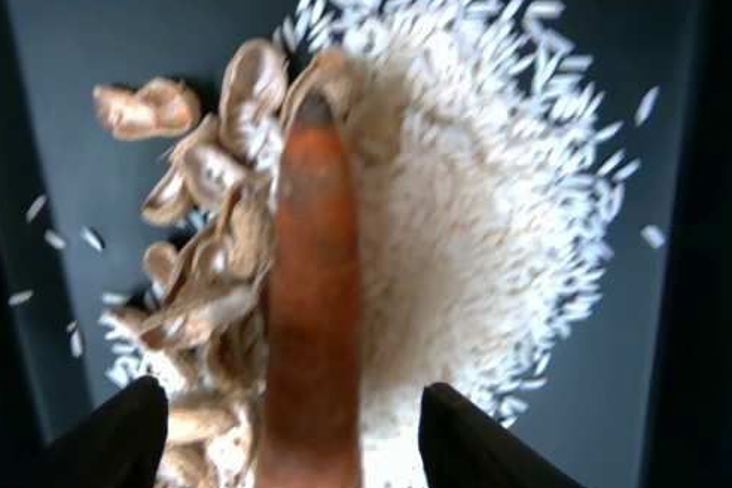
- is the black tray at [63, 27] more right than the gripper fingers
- no
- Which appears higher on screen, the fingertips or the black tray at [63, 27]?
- the black tray at [63, 27]
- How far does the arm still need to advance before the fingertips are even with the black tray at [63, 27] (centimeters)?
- 4.8 cm
